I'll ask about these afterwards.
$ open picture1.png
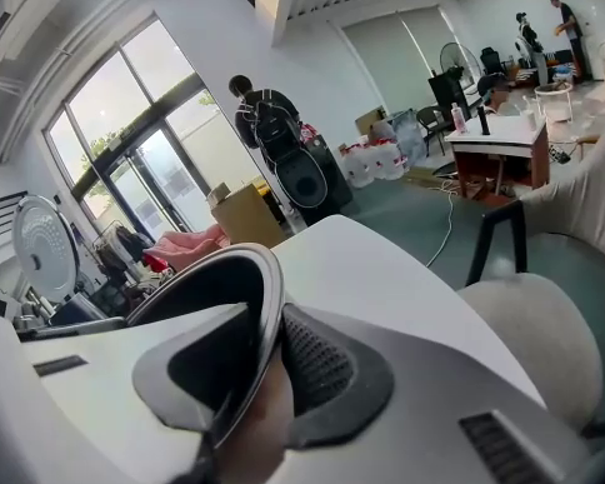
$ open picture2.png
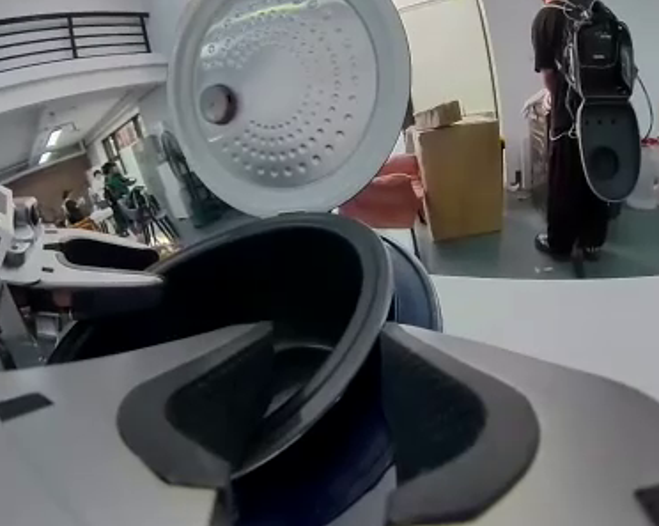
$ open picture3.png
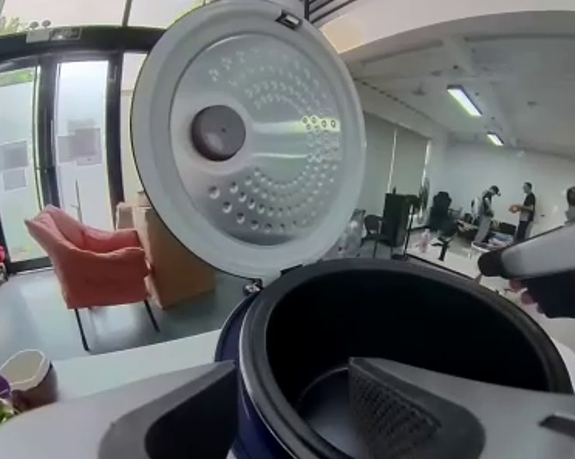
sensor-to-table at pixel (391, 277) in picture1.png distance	26 centimetres
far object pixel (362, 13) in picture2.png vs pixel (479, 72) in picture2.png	Pixel (479, 72) in picture2.png
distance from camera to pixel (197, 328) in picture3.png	150 centimetres
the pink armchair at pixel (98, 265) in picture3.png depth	110 centimetres
